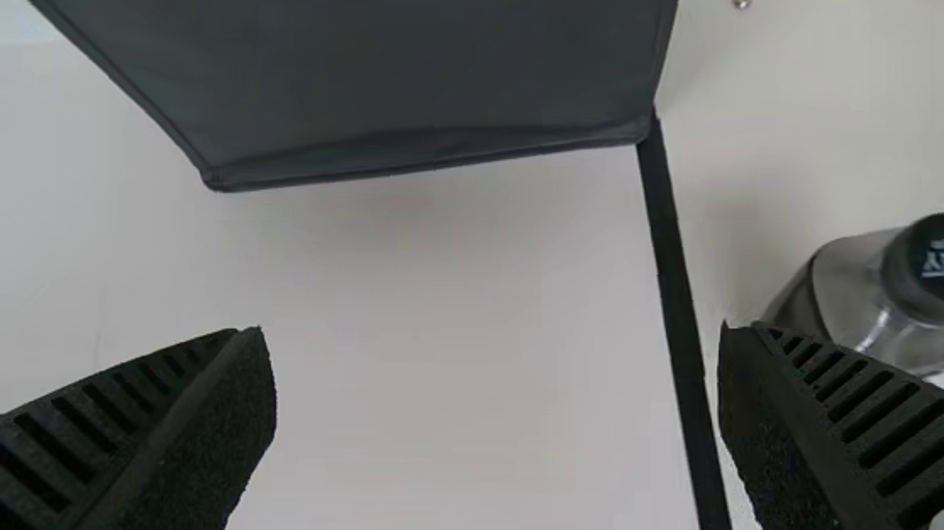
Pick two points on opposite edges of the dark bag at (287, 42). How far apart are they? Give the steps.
Physical span ≈ 29.4 cm
Edges: (73, 42), (666, 42)
Span in pixels = 666 − 73 = 593 px
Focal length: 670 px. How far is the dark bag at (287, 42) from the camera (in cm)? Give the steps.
Distance = focal length × physical span ÷ span in pixels = 670 × 29.4 ÷ 593 = 33.2 cm
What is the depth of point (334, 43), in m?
0.317
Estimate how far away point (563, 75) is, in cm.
37.2
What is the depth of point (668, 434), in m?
0.385
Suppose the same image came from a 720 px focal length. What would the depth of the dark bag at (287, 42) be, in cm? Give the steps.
Distance = focal length × physical span ÷ span in pixels = 720 × 29.4 ÷ 593 = 35.7 cm
